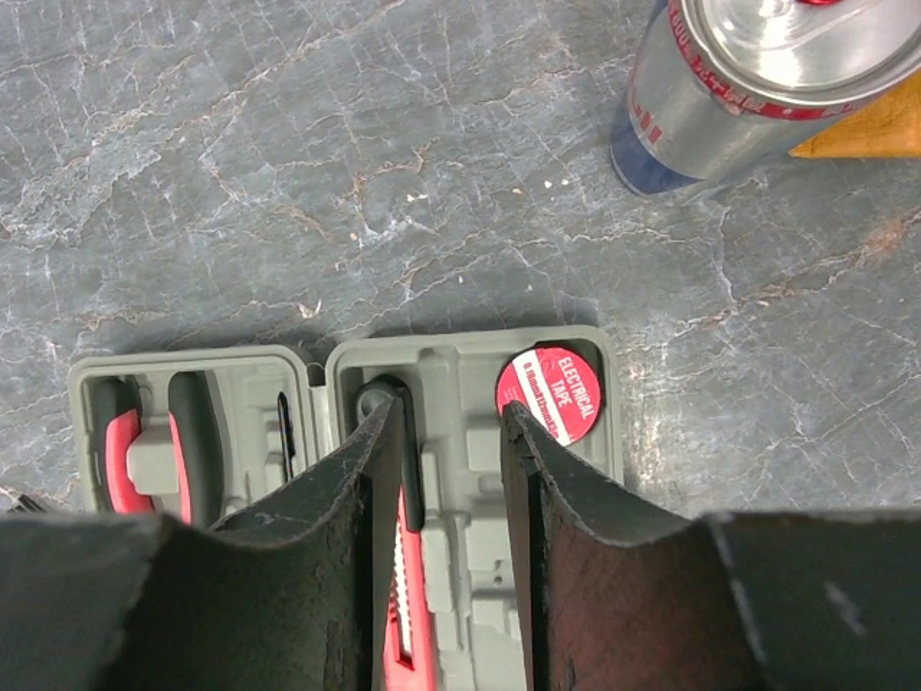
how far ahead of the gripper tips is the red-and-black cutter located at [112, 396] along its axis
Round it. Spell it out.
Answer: Seven centimetres.
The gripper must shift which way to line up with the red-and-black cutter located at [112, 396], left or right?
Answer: Left.
